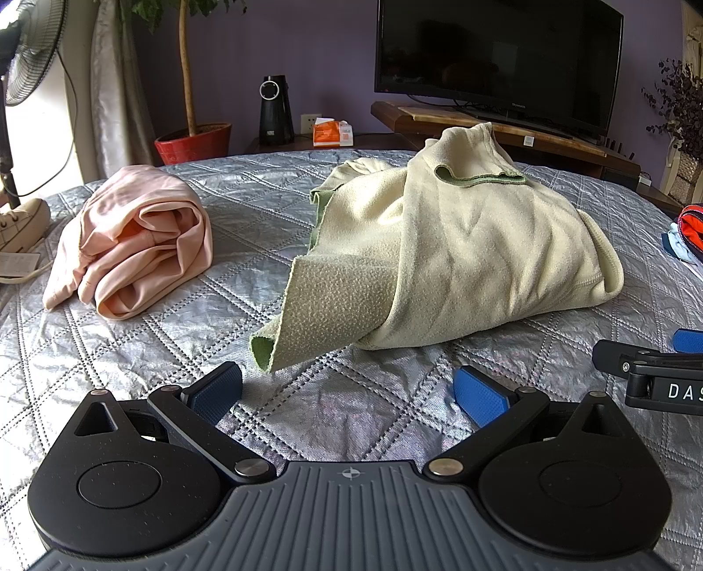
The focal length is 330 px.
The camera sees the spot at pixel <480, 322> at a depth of 5.5 inches.
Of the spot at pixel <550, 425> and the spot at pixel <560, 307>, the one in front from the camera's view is the spot at pixel <550, 425>.
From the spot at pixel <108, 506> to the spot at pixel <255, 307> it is 5.5 inches.
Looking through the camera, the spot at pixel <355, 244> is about 6.8 inches away.
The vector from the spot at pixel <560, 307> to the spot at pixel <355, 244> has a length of 4.9 inches.
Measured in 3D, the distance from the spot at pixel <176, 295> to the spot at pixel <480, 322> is 6.7 inches.
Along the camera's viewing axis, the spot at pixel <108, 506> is 1.4 inches out.
